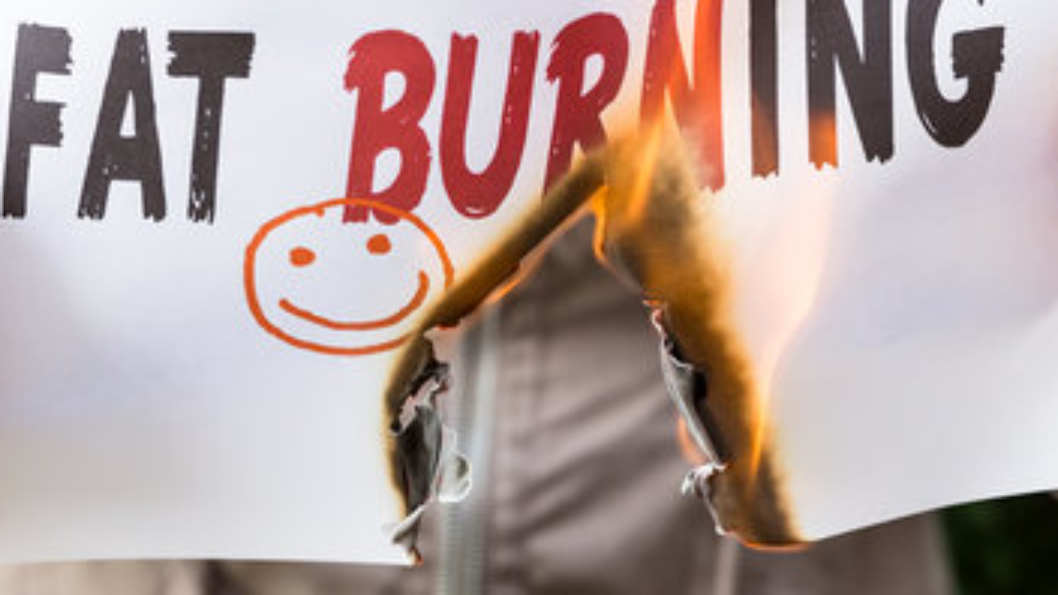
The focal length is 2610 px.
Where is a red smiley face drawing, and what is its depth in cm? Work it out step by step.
Position in the image: (344, 271)
Opposite edges: (244, 283), (449, 265)
Size in the image = √((449 - 244)² + (283 - 265)²) = 206 px
Physical size ≈ 4.9 cm
Depth = focal length · physical size / size in the image = 2610 · 4.9 / 206 = 62.1 cm
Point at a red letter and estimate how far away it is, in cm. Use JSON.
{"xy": [677, 79], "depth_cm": 62.3}
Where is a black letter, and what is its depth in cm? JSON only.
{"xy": [849, 58], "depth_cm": 61.6}
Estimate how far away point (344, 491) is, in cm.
62.9
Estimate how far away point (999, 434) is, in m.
0.62
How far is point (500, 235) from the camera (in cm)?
62.7
